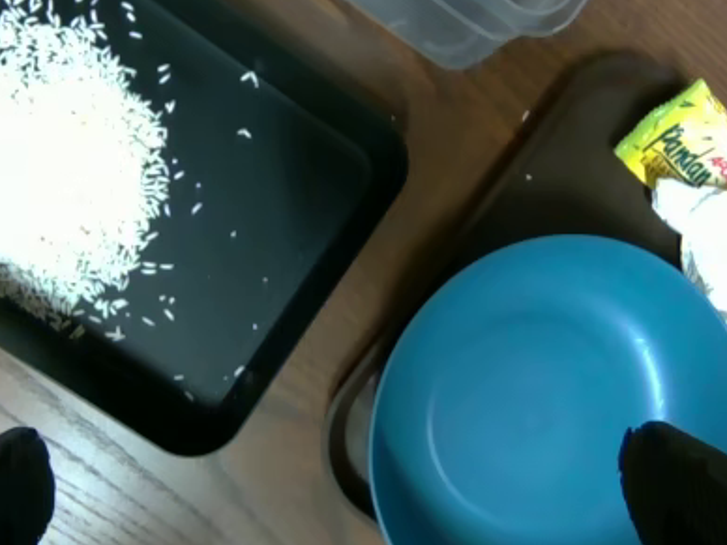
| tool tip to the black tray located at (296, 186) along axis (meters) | 0.235 |
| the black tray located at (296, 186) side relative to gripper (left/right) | left |
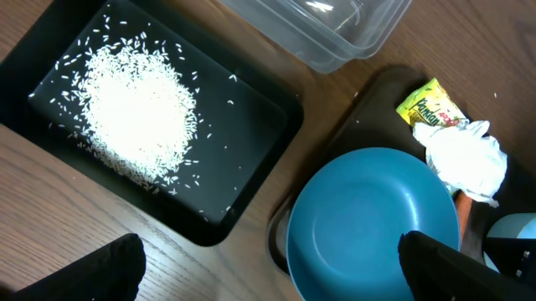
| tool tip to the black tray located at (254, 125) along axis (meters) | 0.235 |
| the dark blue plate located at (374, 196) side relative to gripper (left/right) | right |
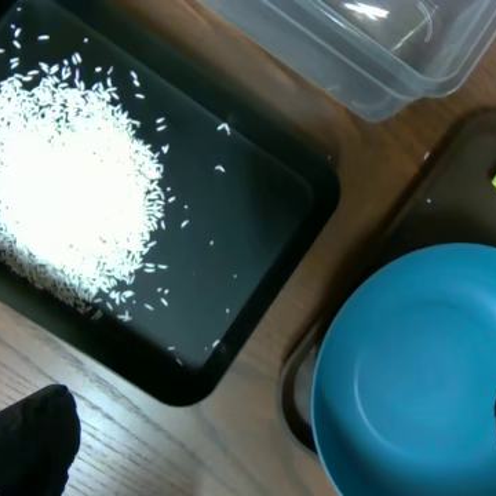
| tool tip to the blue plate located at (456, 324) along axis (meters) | 0.210 |
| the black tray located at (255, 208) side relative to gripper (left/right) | left |
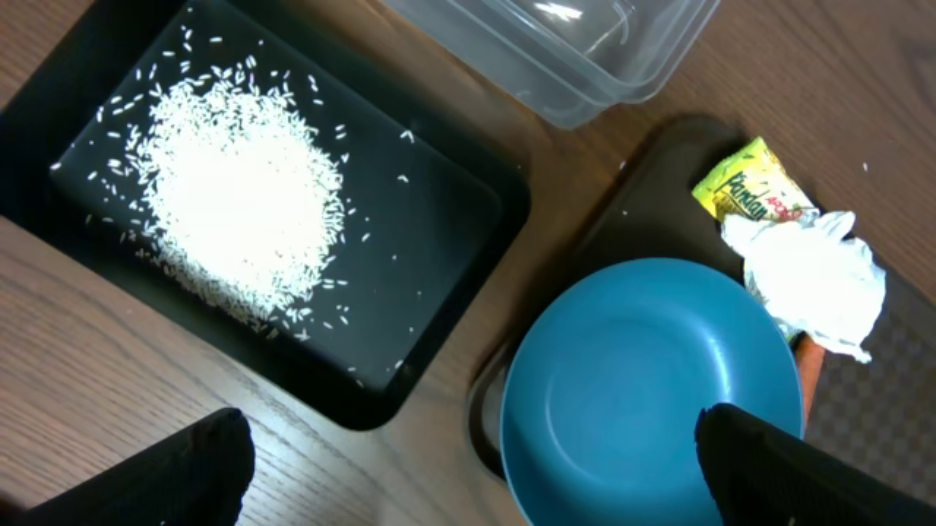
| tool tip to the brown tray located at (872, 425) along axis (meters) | 0.205 |
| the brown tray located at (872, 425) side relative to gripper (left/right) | right |
